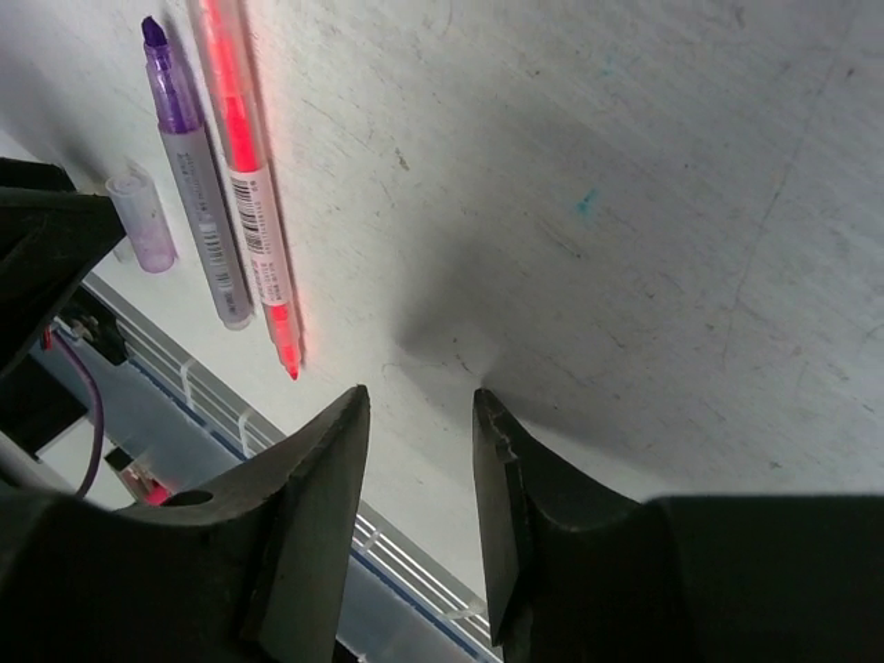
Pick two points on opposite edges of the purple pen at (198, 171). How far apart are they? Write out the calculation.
Physical size ≈ 1.2 cm
Endpoints: (175, 178), (215, 167)
Apparent size = √((215 − 175)² + (178 − 167)²) = 41 px
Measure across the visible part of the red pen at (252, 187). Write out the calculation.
Physical size ≈ 1.0 cm
Endpoints: (234, 191), (272, 183)
Apparent size = √((272 − 234)² + (191 − 183)²) = 39 px
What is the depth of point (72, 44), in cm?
15.5
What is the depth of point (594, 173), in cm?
8.9
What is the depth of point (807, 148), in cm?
7.0
